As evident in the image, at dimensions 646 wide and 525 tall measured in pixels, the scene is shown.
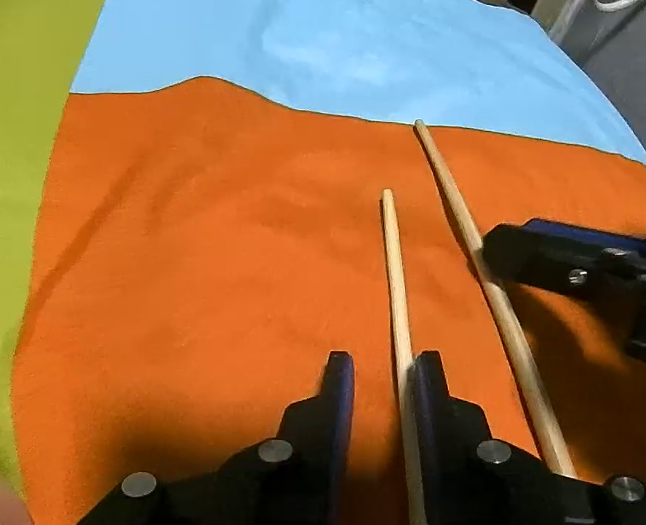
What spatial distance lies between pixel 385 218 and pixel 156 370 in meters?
0.09

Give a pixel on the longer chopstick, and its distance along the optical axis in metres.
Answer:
(465, 211), 0.167 metres

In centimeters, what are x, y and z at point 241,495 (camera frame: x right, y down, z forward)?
(-1.5, 4.1, 7.1)

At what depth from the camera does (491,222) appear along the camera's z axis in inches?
6.83

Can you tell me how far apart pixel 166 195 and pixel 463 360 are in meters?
0.11

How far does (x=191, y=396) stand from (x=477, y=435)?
0.246 ft

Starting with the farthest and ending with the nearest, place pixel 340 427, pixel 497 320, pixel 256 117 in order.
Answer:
pixel 256 117
pixel 497 320
pixel 340 427

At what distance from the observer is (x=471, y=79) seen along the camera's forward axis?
0.751ft

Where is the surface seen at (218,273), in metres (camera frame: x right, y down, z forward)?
(-0.032, 0.003, 0.136)

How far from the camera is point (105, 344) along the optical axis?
0.12 meters

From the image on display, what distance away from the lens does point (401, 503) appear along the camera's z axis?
108mm

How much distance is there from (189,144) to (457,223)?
10.7 centimetres

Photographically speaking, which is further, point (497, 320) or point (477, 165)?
point (477, 165)

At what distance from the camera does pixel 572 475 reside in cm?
11.3

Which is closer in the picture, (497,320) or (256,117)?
(497,320)

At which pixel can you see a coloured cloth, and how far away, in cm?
(203, 225), 14.3 cm

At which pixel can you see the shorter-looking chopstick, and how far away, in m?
[398, 284], 0.145 m

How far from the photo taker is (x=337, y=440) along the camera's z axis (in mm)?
88

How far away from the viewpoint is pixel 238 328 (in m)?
0.13

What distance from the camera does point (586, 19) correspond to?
0.69 metres
